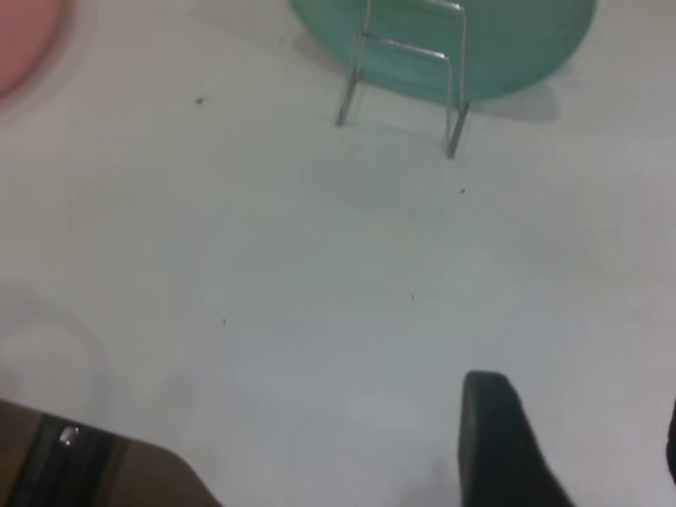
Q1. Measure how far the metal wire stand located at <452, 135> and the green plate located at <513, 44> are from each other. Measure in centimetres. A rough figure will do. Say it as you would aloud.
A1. seven centimetres

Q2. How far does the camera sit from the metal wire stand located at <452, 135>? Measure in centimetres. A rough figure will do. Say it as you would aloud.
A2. forty-seven centimetres

